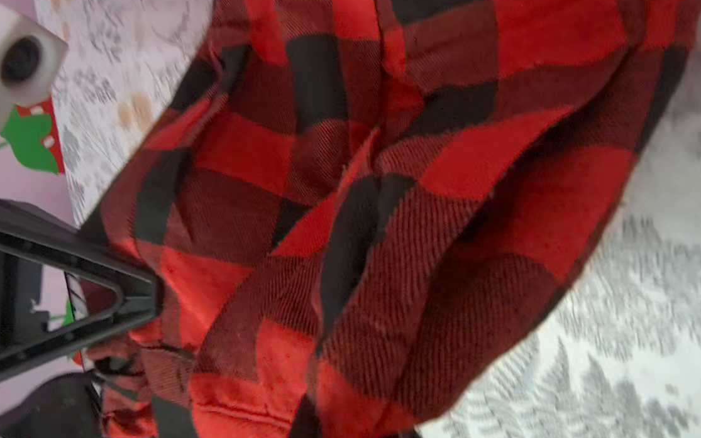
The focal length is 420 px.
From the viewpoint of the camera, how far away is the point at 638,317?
0.178 m

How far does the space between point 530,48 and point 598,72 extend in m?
0.026

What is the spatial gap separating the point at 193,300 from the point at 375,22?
0.133 m

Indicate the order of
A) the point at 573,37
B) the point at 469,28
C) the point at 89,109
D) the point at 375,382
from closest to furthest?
the point at 375,382 < the point at 573,37 < the point at 469,28 < the point at 89,109

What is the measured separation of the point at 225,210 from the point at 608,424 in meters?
0.190

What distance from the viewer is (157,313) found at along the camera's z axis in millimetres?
183

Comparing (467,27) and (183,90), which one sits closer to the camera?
(467,27)

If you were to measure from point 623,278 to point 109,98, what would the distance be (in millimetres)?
469

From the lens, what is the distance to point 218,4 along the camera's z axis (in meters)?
0.234

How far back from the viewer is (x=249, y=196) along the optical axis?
7.29 inches

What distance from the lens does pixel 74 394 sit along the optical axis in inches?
15.08

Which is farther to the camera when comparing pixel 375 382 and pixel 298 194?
pixel 298 194

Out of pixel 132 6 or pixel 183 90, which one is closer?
pixel 183 90

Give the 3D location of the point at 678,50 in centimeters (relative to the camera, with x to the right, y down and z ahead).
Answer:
(10.3, -5.0, 13.0)

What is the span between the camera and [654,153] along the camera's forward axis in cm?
15.8

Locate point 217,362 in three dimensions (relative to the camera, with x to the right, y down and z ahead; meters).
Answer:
(-0.040, 0.039, 0.131)

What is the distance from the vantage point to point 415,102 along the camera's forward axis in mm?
186

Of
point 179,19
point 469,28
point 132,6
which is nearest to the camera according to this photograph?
point 469,28

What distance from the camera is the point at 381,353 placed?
0.279 feet

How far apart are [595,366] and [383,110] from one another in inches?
5.58

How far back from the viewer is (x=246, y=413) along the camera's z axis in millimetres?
124

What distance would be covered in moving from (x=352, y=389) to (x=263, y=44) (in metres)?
0.192

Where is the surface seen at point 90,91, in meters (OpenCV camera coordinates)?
(-0.290, -0.135, 0.458)
